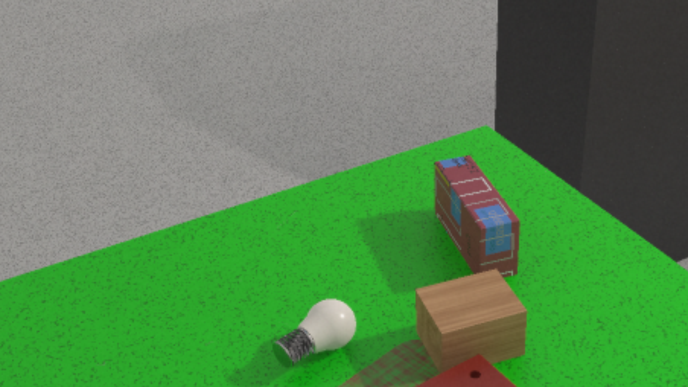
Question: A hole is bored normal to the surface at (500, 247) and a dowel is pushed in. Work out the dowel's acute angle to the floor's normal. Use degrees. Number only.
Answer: 90

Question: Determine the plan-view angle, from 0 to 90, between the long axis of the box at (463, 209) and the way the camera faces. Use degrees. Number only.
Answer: 13

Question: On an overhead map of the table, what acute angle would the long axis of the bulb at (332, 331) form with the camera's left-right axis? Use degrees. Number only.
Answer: 42

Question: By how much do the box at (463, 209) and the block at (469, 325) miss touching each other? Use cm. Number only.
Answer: 2.8

